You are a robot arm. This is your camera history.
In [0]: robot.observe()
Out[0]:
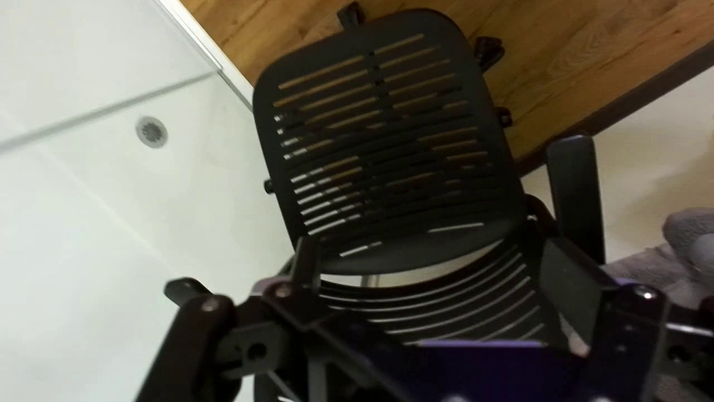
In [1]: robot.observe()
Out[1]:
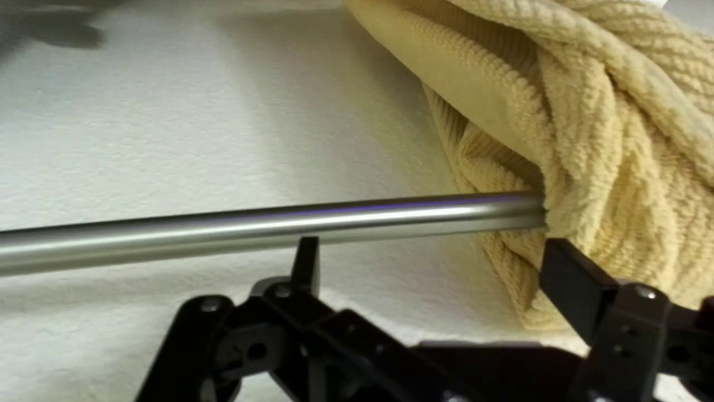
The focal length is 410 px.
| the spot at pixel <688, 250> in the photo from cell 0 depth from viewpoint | 43.2 centimeters |
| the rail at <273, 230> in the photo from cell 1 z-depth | 17.7 centimeters |
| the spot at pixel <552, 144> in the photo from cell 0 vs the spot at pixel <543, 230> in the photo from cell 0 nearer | The spot at pixel <552, 144> in the photo from cell 0 |
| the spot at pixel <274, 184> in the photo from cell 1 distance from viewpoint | 33.8 centimeters |
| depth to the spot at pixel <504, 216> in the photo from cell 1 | 19.1 centimeters |
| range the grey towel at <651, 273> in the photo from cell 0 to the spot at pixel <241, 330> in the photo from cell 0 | 50.3 centimeters |
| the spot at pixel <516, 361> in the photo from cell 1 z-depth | 9.1 centimeters |
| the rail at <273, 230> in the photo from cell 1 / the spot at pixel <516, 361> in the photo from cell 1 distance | 11.4 centimeters |
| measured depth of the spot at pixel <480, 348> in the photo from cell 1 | 9.5 centimeters |
